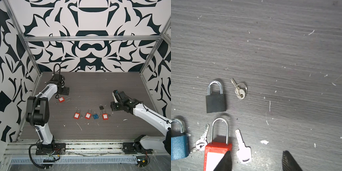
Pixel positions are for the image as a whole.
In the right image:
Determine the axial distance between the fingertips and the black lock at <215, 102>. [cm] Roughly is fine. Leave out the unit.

10

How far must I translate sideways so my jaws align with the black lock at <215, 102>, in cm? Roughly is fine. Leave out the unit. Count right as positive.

-7

